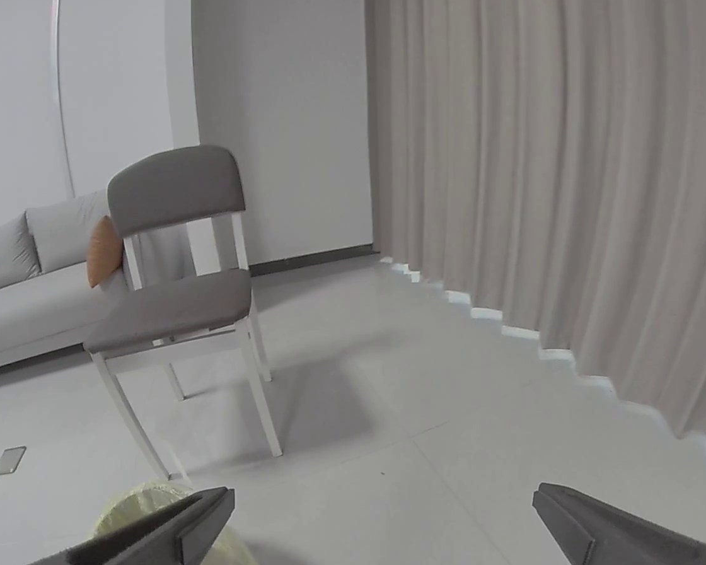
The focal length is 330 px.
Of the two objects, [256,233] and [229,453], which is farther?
[256,233]

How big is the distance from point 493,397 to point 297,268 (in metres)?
1.820

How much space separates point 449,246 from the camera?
1667 millimetres

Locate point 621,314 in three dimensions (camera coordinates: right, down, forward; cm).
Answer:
(87.5, 7.9, 86.4)

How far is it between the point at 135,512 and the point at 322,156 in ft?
7.454

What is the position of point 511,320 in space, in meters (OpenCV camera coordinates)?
(0.691, 0.155, 1.322)

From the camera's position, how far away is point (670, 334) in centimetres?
68.8

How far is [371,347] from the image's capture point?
132.3 centimetres

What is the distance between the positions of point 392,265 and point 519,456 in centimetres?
173.5

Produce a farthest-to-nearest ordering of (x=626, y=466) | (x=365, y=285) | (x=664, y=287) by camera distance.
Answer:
(x=365, y=285), (x=664, y=287), (x=626, y=466)

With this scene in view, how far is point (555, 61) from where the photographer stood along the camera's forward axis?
935mm

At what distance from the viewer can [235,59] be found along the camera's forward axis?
189.2cm

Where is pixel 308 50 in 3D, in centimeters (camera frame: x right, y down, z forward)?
(-32.2, -159.4, 202.8)

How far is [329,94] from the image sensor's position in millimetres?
2178

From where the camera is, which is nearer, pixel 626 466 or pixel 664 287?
pixel 626 466

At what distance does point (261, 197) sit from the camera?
7.339 ft

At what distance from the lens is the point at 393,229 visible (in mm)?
2248

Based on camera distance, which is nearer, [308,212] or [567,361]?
[567,361]

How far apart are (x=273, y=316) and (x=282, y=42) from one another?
180.4cm

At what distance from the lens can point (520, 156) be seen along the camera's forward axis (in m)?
1.142

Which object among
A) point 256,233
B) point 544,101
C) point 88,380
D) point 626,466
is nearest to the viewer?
point 626,466

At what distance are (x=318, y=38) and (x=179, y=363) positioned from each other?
220.2 cm

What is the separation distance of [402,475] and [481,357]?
624 millimetres
